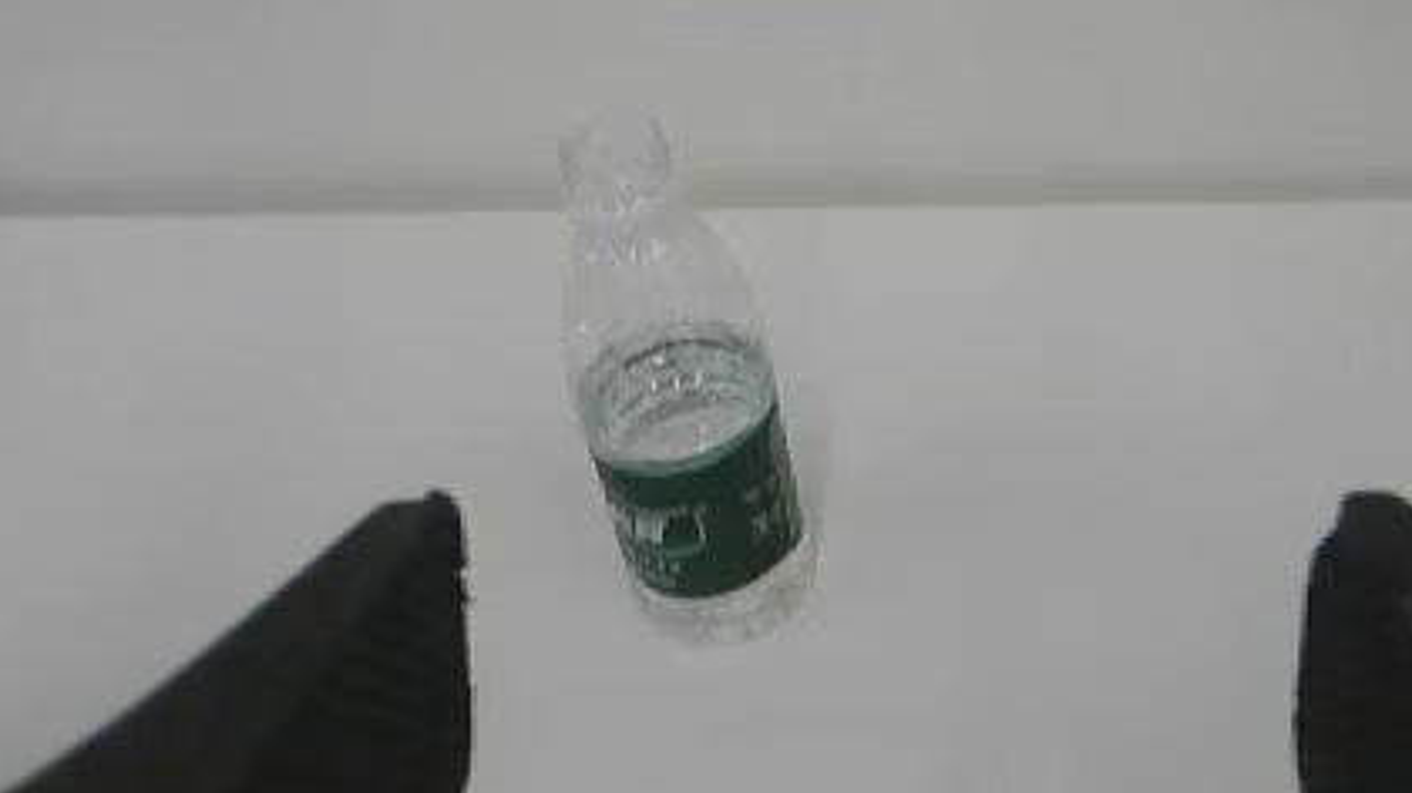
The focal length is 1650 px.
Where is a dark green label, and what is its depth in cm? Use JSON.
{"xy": [714, 525], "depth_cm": 49.2}
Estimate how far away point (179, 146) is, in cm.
73.9
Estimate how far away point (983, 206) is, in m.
0.714
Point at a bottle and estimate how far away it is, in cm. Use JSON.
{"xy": [667, 357], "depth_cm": 46.8}
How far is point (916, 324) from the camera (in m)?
0.640
